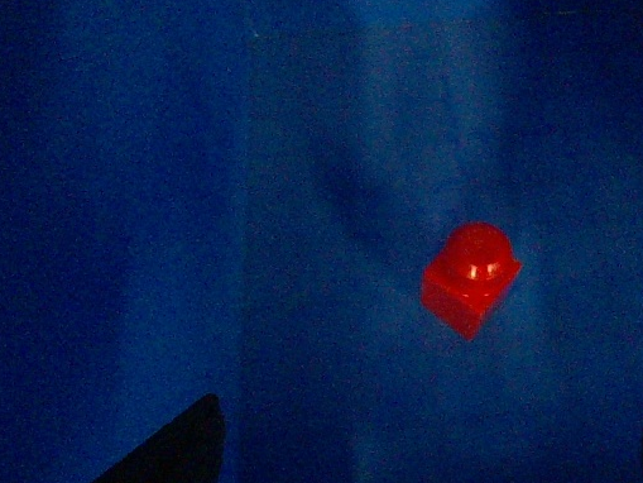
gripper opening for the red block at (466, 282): 3.4 centimeters
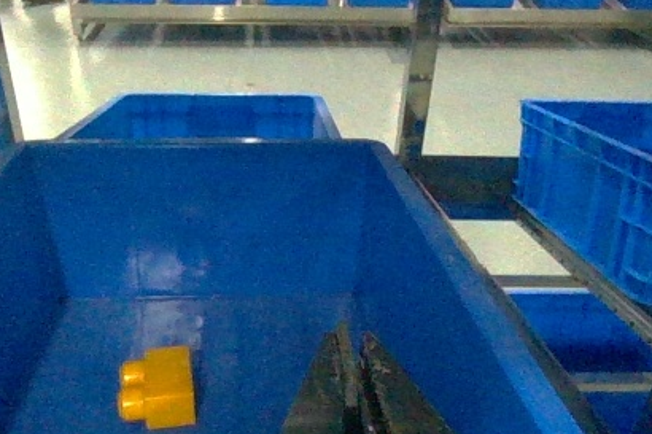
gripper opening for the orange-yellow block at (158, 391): 5.5 centimeters
